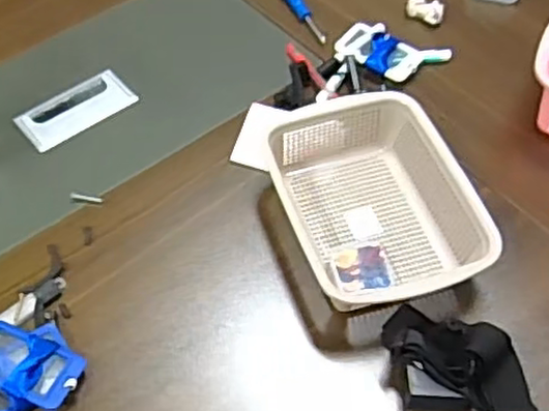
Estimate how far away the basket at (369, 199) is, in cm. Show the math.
Endpoints: (331, 98), (424, 296)
Physical span ≈ 24.9 cm
Span in the image = √((424 − 331)² + (296 − 98)²) = 219 px
Focal length ≈ 720 px
Distance from the camera = focal length × physical span / span in the image = 720 × 24.9 / 219 = 81.9 cm
